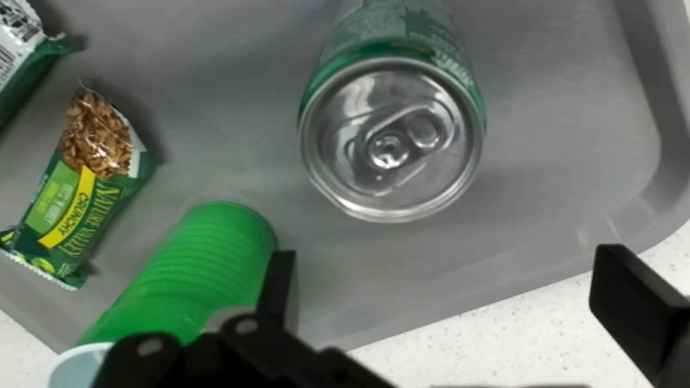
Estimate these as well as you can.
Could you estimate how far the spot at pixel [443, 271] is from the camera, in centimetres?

32.1 cm

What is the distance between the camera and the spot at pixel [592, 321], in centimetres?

33.7 cm

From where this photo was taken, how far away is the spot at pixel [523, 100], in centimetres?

25.9 cm

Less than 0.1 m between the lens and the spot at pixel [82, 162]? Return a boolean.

false

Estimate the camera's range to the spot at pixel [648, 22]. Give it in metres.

0.223 m

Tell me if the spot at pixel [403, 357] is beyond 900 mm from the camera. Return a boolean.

false

